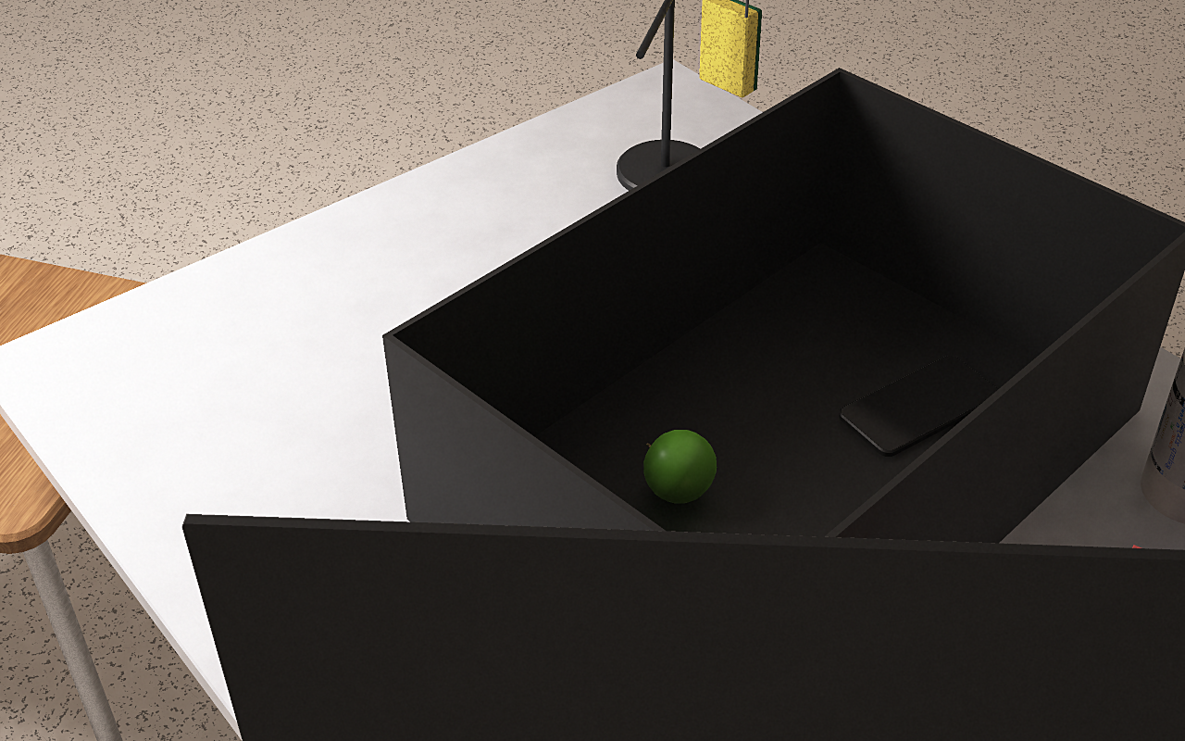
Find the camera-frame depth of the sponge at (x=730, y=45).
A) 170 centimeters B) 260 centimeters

A) 170 centimeters

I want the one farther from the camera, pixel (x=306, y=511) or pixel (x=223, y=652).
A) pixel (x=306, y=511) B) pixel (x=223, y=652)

A) pixel (x=306, y=511)

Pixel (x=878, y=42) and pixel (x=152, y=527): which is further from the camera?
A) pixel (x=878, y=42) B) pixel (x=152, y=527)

A) pixel (x=878, y=42)

